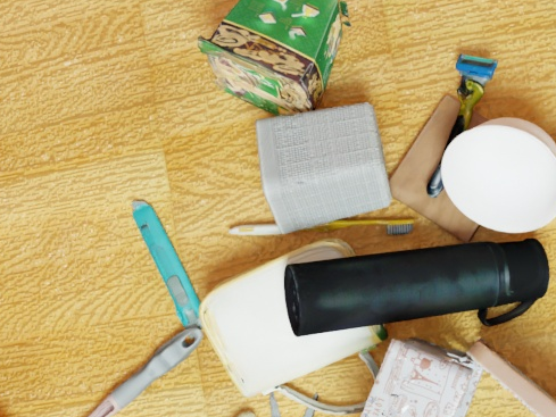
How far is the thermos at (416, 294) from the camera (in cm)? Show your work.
Edge pixels: (284, 296), (548, 281)
Real size across the view ≈ 24.9 cm
Size in the image = √((548 - 284)² + (296 - 281)²) = 264 px
Focal length ≈ 1040 px
Distance = focal length × real size / size in the image = 1040 × 24.9 / 264 = 98.1 cm
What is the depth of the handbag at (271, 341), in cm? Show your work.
Edge pixels: (201, 326), (382, 327)
Real size across the view ≈ 18.2 cm
Size in the image = √((382 - 201)² + (327 - 326)²) = 181 px
Distance = focal length × real size / size in the image = 1040 × 18.2 / 181 = 104.6 cm
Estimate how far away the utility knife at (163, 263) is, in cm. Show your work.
Edge pixels: (140, 200), (197, 326)
Real size across the view ≈ 14.4 cm
Size in the image = √((197 - 140)² + (326 - 200)²) = 138 px
Distance = focal length × real size / size in the image = 1040 × 14.4 / 138 = 108.5 cm
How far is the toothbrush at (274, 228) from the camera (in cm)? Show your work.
Edge pixels: (230, 227), (413, 226)
Real size across the view ≈ 18.5 cm
Size in the image = √((413 - 230)² + (227 - 226)²) = 183 px
Distance = focal length × real size / size in the image = 1040 × 18.5 / 183 = 105.1 cm
